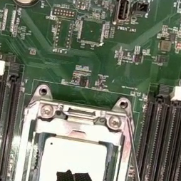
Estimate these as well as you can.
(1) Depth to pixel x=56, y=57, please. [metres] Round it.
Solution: About 0.19 m from the camera.
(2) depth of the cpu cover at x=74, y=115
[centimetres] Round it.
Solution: The cpu cover at x=74, y=115 sits about 19 cm away.
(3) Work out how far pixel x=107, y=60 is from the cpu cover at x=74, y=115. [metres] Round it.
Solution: 0.04 m
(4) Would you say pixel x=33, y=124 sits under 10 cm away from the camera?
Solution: no
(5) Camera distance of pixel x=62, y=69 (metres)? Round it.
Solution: Looks like 0.19 m.
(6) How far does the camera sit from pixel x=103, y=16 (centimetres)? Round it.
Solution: 19 cm from the camera.
